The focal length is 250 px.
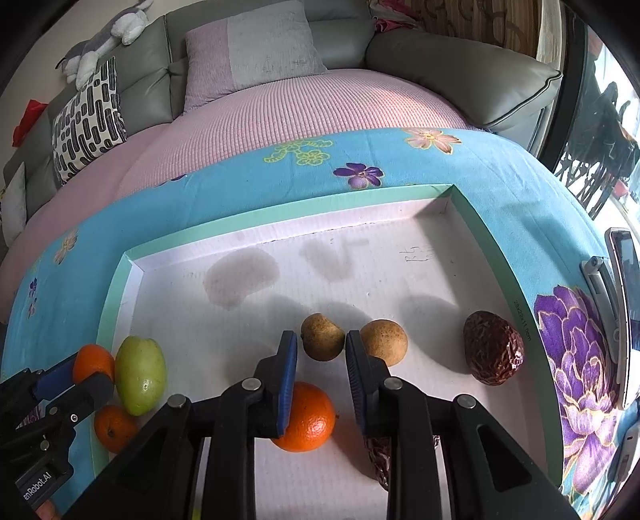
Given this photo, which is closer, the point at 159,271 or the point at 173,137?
the point at 159,271

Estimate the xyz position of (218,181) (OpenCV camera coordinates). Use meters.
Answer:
(-0.117, -0.109, 0.253)

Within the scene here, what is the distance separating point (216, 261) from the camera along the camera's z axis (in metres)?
0.19

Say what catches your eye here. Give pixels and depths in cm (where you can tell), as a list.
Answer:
- wrinkled date [492, 349]: 9.8 cm
- stand [603, 293]
- mint-rimmed tray [280, 208]: 17.2 cm
- orange [93, 361]
- green fruit [139, 368]: 10.9 cm

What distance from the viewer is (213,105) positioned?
457 mm

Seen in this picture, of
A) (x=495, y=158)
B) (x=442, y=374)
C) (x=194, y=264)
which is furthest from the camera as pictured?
(x=495, y=158)

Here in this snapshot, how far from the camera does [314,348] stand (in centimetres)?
12.0

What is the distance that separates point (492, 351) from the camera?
97mm

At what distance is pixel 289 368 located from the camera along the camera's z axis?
9.2cm

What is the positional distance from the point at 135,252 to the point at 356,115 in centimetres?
35.6

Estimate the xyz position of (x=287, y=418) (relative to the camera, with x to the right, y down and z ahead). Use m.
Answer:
(-0.012, 0.052, 0.078)

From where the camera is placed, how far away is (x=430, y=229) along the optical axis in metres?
0.18

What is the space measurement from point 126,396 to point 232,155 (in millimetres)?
329

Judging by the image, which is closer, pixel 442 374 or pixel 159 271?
pixel 442 374

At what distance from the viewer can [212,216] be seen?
0.719 ft

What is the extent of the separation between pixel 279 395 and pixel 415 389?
4.7 centimetres

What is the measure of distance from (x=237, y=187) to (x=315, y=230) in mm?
114

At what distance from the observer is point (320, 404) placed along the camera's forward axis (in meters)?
0.10
